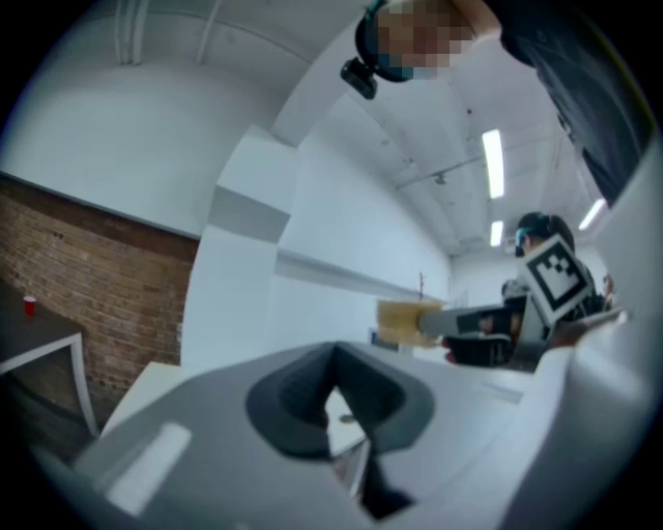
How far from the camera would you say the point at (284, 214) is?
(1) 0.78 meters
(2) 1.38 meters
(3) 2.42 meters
1
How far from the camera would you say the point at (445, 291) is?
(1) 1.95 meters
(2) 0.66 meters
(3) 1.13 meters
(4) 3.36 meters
4
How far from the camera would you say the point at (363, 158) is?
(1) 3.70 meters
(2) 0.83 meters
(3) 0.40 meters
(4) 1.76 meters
4
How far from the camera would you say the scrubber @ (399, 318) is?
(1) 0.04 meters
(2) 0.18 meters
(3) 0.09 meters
2
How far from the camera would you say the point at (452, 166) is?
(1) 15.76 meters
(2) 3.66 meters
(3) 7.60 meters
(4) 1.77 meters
4
